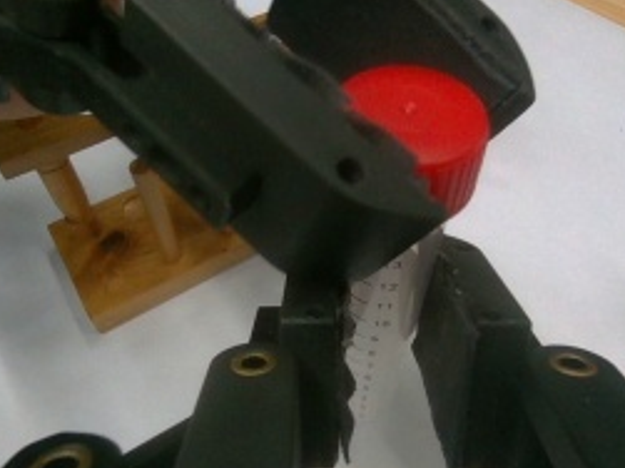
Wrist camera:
- In this picture, how far from the camera is the wooden rack at (x=130, y=252)? Use a full sentence.
- From the viewpoint of this photo, the wooden rack at (x=130, y=252) is 10.5 in away.
- In this picture, how far from the camera is the surface at (x=305, y=329)? Use a full sentence.
- From the viewpoint of this photo, the surface at (x=305, y=329) is 2.8 in away.
- In this picture, how far from the camera is the surface at (x=561, y=175)? Use a full sentence.
- From the viewpoint of this photo, the surface at (x=561, y=175) is 12.3 in away.
